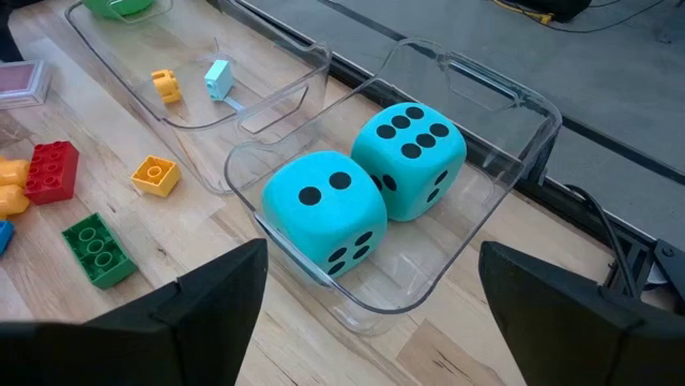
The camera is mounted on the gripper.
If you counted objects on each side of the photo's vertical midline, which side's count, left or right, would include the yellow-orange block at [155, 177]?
Left.
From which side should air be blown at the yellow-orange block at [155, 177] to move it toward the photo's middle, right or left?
Left.
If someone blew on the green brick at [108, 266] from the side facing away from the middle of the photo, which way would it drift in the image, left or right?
Right.
